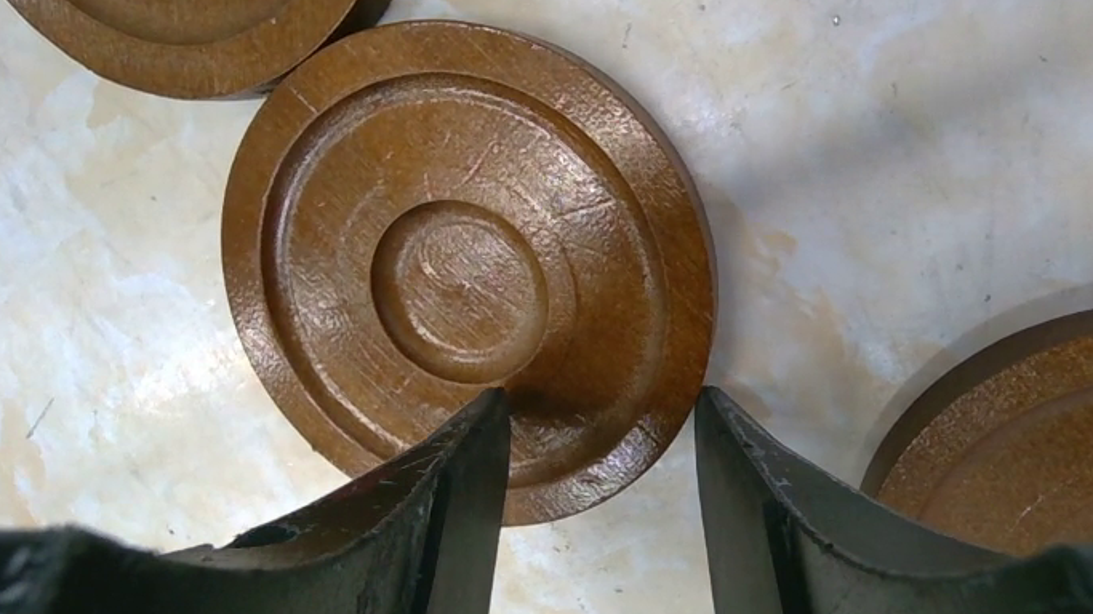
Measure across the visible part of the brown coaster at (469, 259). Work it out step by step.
Physical size ≈ 10.8 cm
Opposite edges: (227, 188), (709, 341)
Apparent size = √((709 − 227)² + (341 − 188)²) = 506 px
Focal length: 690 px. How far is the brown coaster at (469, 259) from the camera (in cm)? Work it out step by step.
Distance = focal length × physical size / apparent size = 690 × 10.8 / 506 = 14.7 cm
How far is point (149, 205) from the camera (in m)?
0.17
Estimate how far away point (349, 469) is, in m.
0.17
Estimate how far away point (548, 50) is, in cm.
12.6
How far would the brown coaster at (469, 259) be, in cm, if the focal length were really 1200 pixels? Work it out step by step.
Distance = focal length × physical size / apparent size = 1200 × 10.8 / 506 = 25.6 cm
